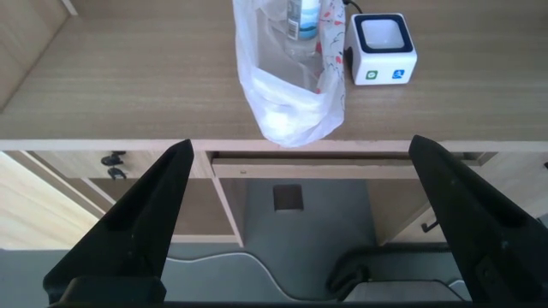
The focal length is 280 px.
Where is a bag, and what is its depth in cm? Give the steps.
Location: (294, 90)
Endpoints: (238, 73), (343, 73)
Apparent span = 343 - 238 = 105 px
Physical span ~ 13.0 cm
Depth = focal length * physical span / apparent span = 280 * 13.0 / 105 = 34.7 cm
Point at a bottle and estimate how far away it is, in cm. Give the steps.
Location: (297, 18)
Endpoints: (286, 29), (316, 31)
Apparent span = sqrt((316 - 286)**2 + (31 - 29)**2) = 30 px
Physical span ~ 5.0 cm
Depth = focal length * physical span / apparent span = 280 * 5.0 / 30 = 46.7 cm
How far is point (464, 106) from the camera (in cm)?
46.0
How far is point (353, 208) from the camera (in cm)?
112.2
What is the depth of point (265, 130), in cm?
36.5
